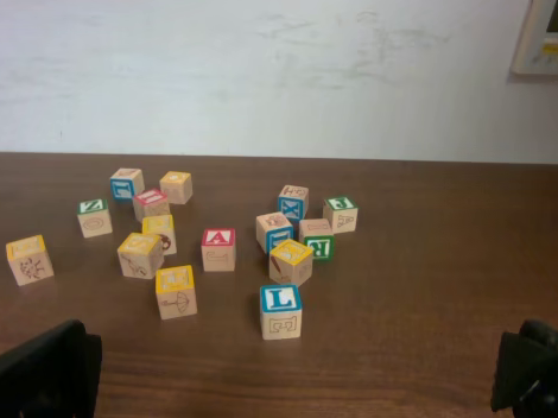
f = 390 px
Query: Does the TCP fall short of the cube @ <29, 261> after 100 millimeters along its heading? Answer yes or no.
Result: yes
Query: Does the TCP fall short of the yellow block @ <175, 279> after 340 millimeters along its heading? Answer yes or no.
Result: no
Query: Is the cube @ <29, 261> rightward of where the gripper currently is? Answer yes or no.
Result: no
Query: Q: lateral offset of the yellow block @ <175, 279> from the end effector's fingertips. (in mm)
Result: 87 left
